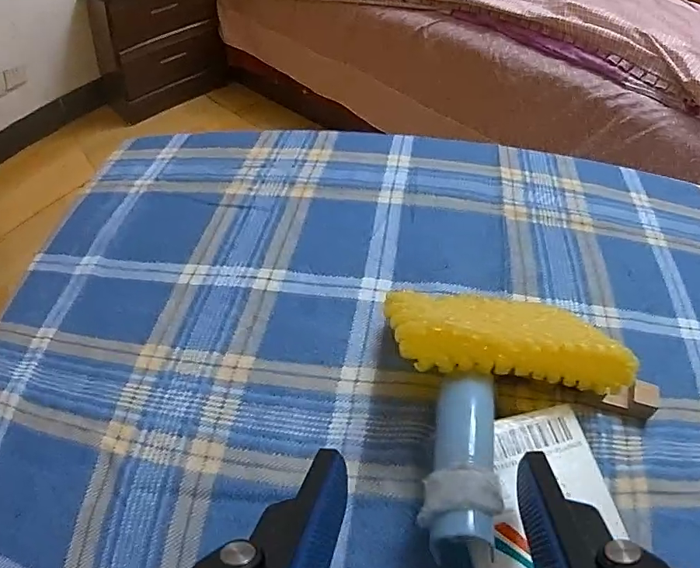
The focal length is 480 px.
What's the length of the vector from the surface at (50, 365) to the surface at (332, 528) (cm)?
Answer:
Straight line: 15.9 centimetres.
From this vantage point, how far off is the surface at (332, 528) (cm)?
Answer:
9.8 centimetres.
From this vantage point, how far off is the surface at (79, 104) (cm)?
Answer:
Close to 160.8 centimetres.
How far into the scene is the surface at (50, 365), counting from the camera (cm)?
Answer:
Estimated at 18.3 centimetres.
How much distance separates the camera from the surface at (506, 18) (cm)?
Answer:
Estimated at 80.6 centimetres.
